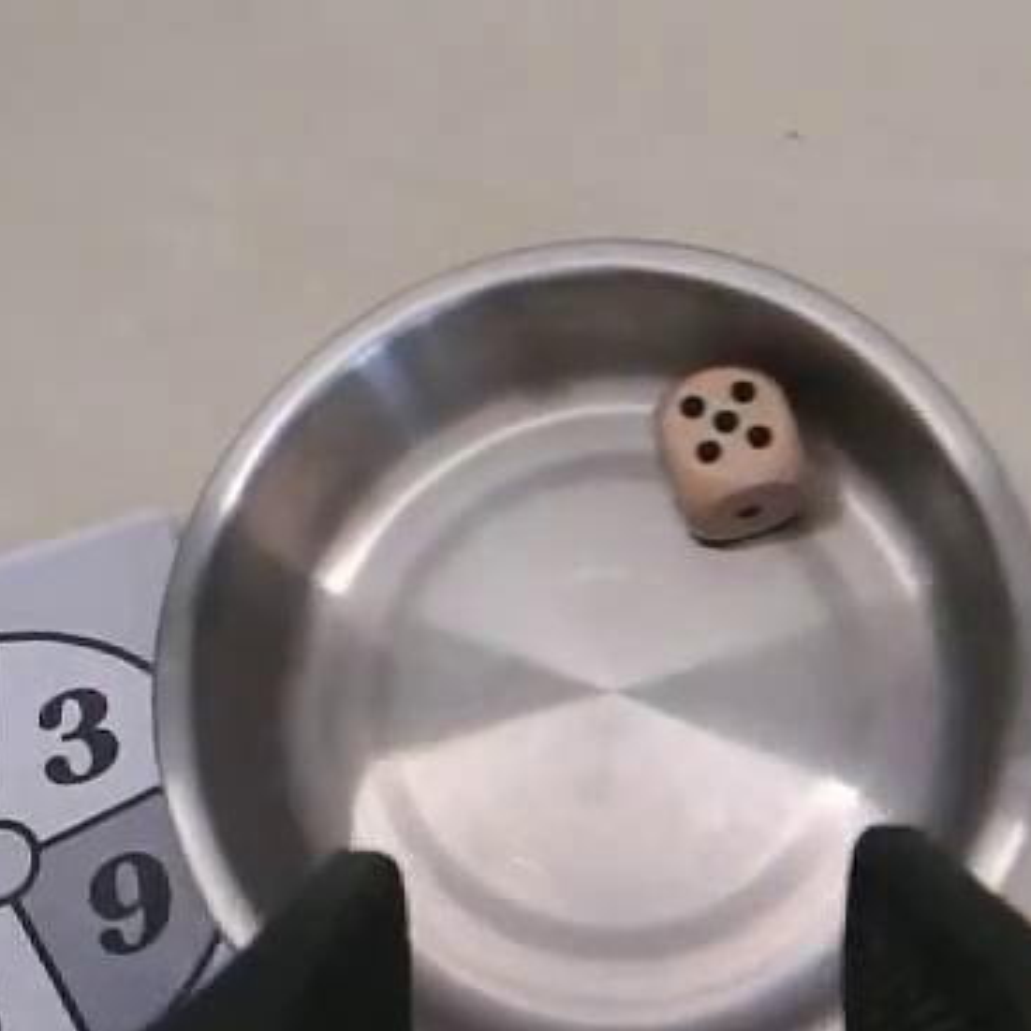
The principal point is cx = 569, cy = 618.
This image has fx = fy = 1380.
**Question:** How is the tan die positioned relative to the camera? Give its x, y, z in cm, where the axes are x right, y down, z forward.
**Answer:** 3.5, -3.6, 29.4

